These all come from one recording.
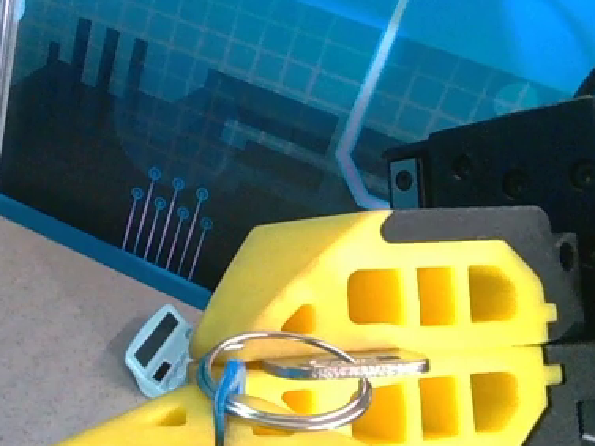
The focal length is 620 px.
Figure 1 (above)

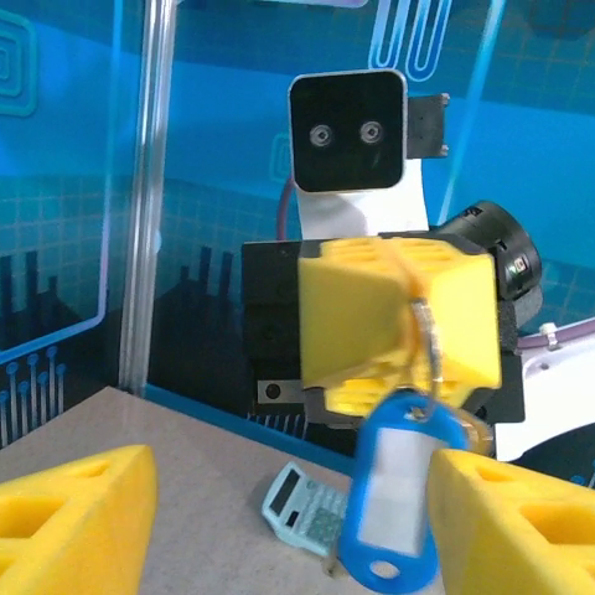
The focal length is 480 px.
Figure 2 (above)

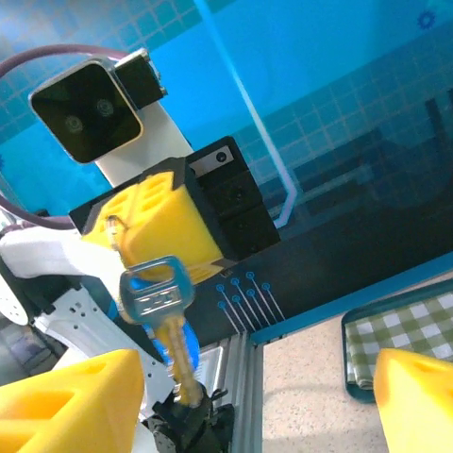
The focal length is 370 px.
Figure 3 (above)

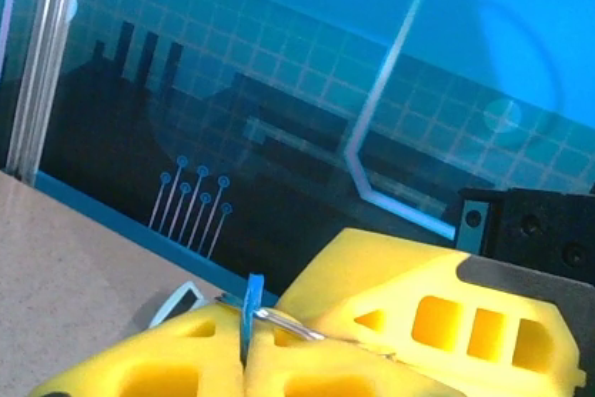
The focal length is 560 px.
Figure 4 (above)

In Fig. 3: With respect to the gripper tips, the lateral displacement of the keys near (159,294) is 3.3 cm left.
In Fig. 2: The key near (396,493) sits 2.2 cm from the gripper's fingertips.
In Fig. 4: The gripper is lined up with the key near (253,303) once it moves 0.1 cm right and 0.9 cm up.
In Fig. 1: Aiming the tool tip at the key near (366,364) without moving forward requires 2.3 cm right and 0.5 cm up.
